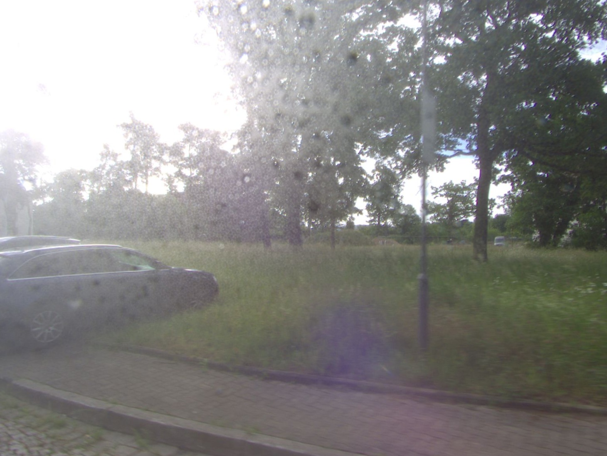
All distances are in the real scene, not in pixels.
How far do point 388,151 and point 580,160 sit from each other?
1211 cm

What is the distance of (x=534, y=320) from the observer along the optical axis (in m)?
4.79

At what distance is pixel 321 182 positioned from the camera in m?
34.1

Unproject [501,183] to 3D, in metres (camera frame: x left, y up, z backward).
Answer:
(-22.57, 4.90, -48.48)

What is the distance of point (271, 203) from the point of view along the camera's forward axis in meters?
33.2

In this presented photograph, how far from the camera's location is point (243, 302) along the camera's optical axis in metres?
7.42

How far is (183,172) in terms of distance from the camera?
65.3m

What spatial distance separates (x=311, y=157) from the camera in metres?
34.2

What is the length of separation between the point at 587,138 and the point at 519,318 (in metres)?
16.3

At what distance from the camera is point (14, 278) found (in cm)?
545

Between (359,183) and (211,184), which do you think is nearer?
(359,183)

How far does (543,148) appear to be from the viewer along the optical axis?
2313cm

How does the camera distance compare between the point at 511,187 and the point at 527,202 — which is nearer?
the point at 527,202

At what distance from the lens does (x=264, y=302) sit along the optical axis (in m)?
7.01

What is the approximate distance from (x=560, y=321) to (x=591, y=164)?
19.5m

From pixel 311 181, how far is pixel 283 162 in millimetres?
4997

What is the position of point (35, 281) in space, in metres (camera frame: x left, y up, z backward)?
(3.84, -0.74, -5.61)

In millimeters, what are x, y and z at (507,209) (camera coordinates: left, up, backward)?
(-20468, 1768, -42506)

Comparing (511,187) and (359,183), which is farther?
(511,187)

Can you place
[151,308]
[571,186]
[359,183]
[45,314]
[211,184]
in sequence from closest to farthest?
[45,314] < [151,308] < [359,183] < [571,186] < [211,184]

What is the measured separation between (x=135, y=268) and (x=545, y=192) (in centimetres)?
4211

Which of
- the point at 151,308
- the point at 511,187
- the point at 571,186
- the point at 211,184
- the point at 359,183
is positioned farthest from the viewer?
the point at 211,184

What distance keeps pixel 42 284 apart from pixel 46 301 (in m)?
0.42
